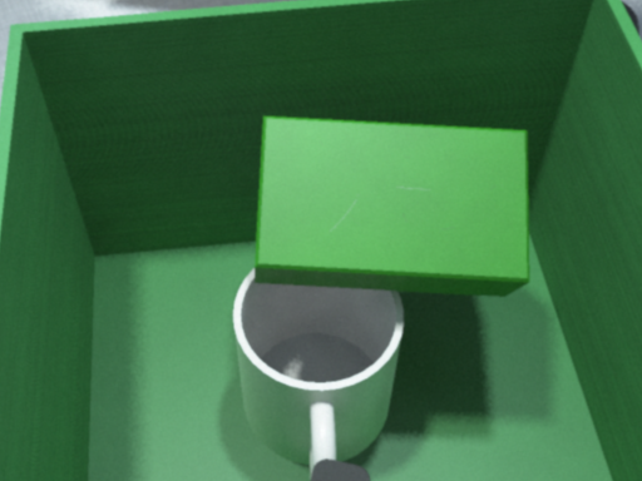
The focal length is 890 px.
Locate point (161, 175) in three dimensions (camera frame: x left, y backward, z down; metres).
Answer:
(0.083, -0.458, -0.033)

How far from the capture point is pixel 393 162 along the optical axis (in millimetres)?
372

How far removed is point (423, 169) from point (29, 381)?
177 millimetres

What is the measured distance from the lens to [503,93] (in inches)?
17.38

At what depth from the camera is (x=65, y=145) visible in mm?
430

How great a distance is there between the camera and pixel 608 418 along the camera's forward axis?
1.420ft

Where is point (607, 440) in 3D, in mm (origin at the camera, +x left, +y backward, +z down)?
(-136, -437, 95)

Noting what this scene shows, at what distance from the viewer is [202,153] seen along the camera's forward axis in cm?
44.8

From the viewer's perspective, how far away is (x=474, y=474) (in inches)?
17.19

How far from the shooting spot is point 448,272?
0.364 m

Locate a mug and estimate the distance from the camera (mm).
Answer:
[316,353], 468 mm

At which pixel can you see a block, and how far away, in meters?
(393, 207), 0.368 meters

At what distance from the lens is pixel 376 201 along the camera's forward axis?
1.208ft
